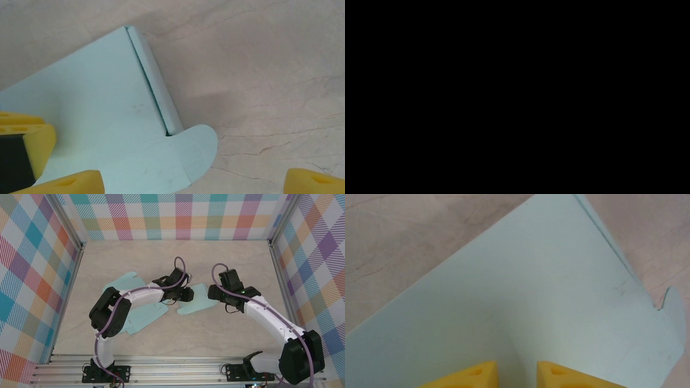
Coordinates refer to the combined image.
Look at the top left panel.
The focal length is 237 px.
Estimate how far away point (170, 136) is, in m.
0.18
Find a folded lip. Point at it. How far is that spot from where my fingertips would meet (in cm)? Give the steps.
Where the fingertips would meet: pixel (192, 181), depth ~ 9.3 cm
Folded lip: pixel (153, 82), depth ~ 19.2 cm
Forward = object depth - fingertip depth = 19.2 - 9.3 = 9.9 cm
Right of the fingertips ~ -3.1 cm
Down from the fingertips ~ -4.3 cm
Total distance = sqrt(forward**2 + right**2 + down**2) = sqrt(9.9**2 + (-3.1)**2 + (-4.3)**2) = 11.2 cm
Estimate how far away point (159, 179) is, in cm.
17.6
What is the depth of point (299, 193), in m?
0.08
